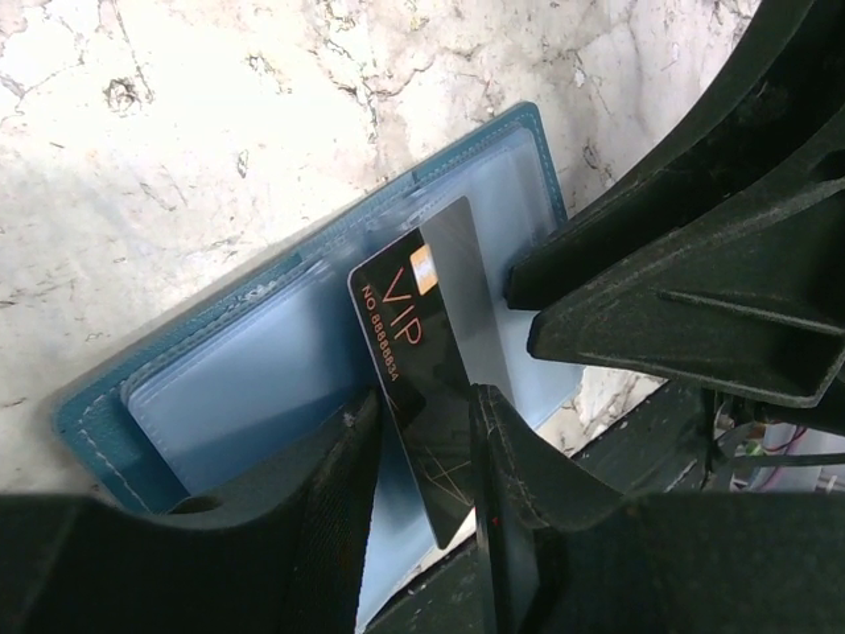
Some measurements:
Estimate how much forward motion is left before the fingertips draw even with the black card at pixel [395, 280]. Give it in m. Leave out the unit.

0.016

